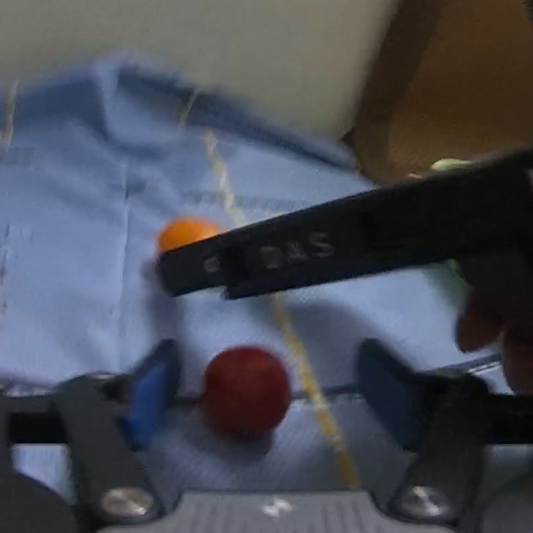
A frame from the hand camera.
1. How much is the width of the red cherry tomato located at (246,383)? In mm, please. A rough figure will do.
27 mm.
